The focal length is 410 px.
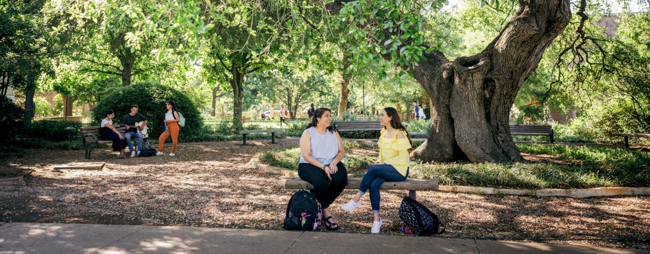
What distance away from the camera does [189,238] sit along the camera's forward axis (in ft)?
13.3

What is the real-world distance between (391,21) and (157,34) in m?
2.70

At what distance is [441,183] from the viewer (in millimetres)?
6406

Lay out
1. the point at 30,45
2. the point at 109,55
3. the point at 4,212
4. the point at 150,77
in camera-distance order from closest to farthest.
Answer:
the point at 4,212
the point at 30,45
the point at 109,55
the point at 150,77

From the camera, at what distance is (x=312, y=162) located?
4.61 metres

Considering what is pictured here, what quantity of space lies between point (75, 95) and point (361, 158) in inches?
1179

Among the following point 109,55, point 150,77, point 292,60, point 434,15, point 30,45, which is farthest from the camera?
point 150,77

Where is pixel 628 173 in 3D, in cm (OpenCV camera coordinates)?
(507, 77, 681)

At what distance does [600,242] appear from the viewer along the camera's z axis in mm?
4020

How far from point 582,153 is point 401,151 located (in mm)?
7175

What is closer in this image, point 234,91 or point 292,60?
point 292,60

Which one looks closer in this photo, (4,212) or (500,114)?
(4,212)

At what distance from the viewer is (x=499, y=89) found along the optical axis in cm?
788

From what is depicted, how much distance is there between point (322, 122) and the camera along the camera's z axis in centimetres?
477

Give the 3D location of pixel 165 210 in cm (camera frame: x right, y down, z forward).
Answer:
(-208, 109, 532)

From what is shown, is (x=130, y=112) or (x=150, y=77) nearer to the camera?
(x=130, y=112)

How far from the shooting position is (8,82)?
11773 mm

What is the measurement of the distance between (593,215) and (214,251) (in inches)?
177

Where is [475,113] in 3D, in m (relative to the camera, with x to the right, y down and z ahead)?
(2.94, -0.27, 7.94)

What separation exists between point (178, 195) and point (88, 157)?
5.56 m

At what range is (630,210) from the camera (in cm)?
524

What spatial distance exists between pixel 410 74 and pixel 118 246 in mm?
3425

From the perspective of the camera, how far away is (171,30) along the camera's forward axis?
4664 millimetres
